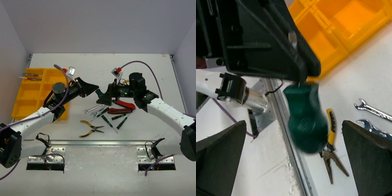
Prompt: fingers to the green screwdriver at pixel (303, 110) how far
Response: 2.7 cm

